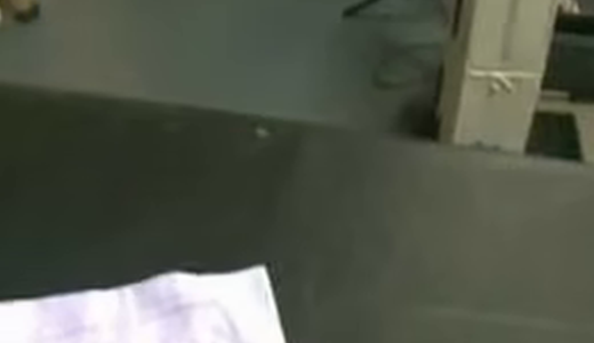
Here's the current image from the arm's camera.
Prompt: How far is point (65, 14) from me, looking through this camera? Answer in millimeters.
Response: 2269 millimeters or so.

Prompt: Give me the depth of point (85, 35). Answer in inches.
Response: Approximately 85.5 inches.

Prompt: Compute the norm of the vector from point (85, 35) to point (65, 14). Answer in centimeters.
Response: Straight line: 15.0 centimeters.

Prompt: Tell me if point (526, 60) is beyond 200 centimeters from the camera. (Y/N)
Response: N.

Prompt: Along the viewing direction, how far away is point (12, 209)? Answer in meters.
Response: Close to 0.354 meters.

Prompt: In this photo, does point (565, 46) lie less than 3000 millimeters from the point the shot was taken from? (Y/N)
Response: Y.

